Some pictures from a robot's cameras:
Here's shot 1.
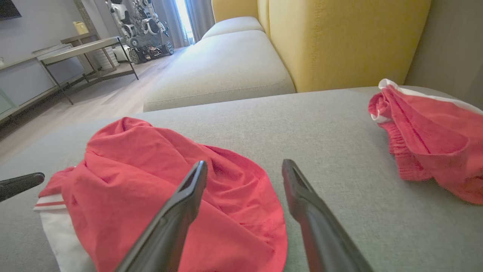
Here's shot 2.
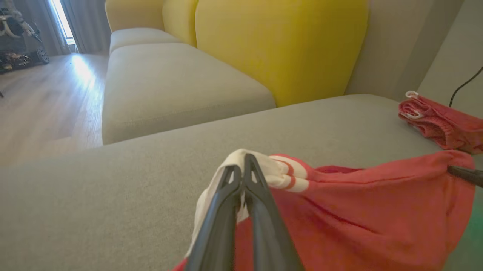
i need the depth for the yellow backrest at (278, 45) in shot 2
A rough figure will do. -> 654 mm
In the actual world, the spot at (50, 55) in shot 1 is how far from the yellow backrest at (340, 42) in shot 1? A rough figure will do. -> 2559 mm
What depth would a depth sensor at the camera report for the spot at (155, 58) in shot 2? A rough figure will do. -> 908 mm
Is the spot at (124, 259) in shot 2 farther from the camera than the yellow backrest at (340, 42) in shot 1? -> No
